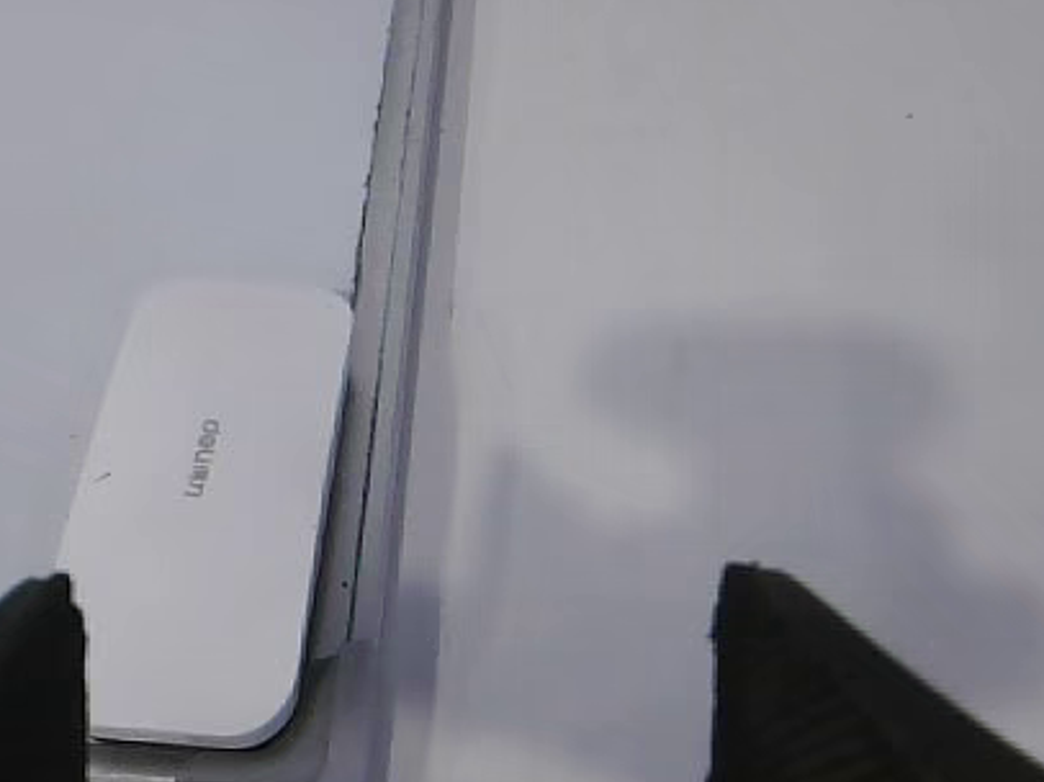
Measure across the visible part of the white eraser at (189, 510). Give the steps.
True span ≈ 6.0 cm
Opposite edges: (74, 493), (321, 531)
Span in the image = √((321 - 74)² + (531 - 493)²) = 250 px
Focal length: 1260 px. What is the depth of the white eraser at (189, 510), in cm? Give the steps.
Depth = focal length × true span / span in the image = 1260 × 6.0 / 250 = 30.2 cm
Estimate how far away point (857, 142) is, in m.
0.433
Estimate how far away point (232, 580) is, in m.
0.292
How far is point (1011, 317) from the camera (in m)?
0.387
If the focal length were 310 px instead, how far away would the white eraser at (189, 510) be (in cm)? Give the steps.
Depth = focal length × true span / span in the image = 310 × 6.0 / 250 = 7.4 cm
